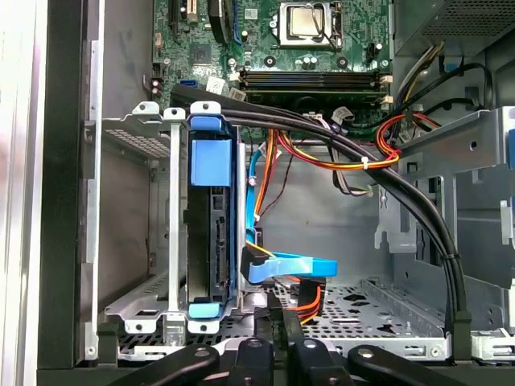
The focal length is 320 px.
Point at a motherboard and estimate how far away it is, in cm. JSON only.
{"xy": [301, 56], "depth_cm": 32.5}
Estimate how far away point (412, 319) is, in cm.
21.2
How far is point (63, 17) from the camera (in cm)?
16.5
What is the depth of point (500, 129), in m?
0.181
